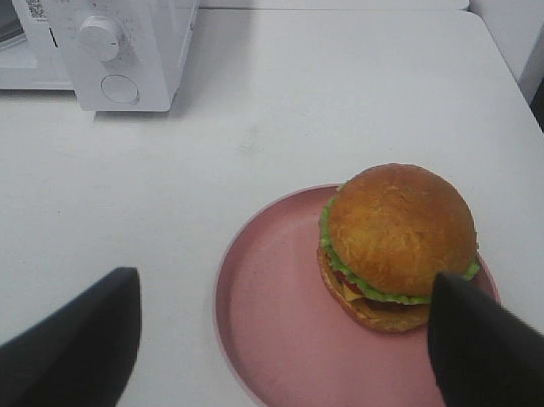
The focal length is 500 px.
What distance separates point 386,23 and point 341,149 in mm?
250

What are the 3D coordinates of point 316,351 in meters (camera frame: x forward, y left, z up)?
(0.361, -0.031, -0.105)

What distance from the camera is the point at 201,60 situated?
1.979ft

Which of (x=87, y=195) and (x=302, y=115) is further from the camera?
(x=302, y=115)

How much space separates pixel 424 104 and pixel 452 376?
1.546 ft

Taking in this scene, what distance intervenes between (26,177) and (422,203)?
0.370 metres

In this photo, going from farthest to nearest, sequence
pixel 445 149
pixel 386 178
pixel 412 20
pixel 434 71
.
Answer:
pixel 412 20, pixel 434 71, pixel 445 149, pixel 386 178

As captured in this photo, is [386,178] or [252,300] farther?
[252,300]

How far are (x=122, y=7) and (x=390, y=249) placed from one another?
30.8cm

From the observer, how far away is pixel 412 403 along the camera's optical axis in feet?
1.102

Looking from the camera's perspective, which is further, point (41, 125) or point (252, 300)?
point (41, 125)

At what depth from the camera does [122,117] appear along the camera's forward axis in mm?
540

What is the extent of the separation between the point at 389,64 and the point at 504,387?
0.546 metres

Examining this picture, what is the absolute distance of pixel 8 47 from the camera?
1.690 feet

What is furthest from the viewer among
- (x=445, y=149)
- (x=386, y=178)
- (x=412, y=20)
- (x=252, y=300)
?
(x=412, y=20)

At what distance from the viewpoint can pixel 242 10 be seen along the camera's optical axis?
2.224 feet

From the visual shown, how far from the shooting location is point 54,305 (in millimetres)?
400

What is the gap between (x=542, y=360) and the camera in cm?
8.3

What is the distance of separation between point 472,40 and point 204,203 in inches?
16.00

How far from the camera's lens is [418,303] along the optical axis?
32.8cm

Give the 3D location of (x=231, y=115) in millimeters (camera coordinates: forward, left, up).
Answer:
(537, 43, 95)

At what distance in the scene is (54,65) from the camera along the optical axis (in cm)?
48.3

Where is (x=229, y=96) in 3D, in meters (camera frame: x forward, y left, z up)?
(0.558, 0.047, 0.120)
